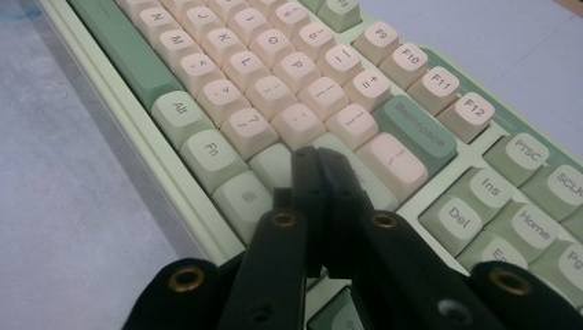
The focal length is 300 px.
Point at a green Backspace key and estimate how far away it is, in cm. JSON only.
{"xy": [415, 134], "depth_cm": 12.4}
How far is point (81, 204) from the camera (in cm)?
12.2
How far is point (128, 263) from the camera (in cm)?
11.4
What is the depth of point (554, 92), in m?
0.212
